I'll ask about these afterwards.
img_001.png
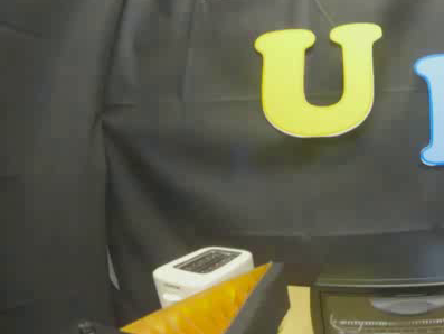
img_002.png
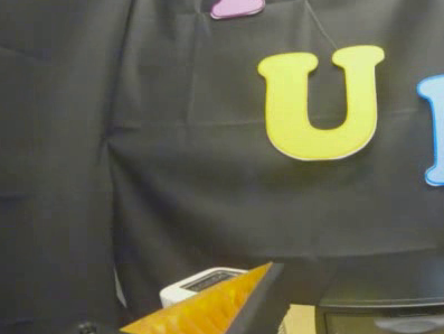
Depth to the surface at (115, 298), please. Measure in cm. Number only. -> 103.4
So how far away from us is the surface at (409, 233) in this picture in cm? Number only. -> 79.1
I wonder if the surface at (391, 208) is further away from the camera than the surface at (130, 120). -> no
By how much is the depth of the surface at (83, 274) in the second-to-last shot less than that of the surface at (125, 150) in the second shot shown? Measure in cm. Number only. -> 16.8
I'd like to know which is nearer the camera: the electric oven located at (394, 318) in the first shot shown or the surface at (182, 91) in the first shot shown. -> electric oven located at (394, 318) in the first shot shown
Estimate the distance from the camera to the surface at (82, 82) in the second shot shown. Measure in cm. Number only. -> 104.8
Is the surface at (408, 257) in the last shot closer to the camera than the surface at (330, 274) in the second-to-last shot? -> no
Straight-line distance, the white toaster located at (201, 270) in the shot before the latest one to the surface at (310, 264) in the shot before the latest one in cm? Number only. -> 35.4
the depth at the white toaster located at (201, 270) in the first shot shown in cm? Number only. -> 69.5
